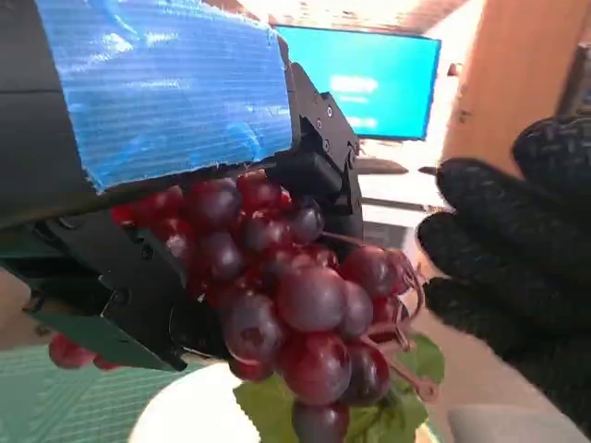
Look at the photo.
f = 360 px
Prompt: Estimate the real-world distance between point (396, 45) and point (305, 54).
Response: about 11.8in

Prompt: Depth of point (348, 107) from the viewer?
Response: about 49.3in

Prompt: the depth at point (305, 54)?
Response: about 47.0in

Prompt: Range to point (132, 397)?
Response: about 14.5in

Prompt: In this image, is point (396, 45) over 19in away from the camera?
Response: yep

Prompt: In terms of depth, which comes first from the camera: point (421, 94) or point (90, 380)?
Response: point (90, 380)

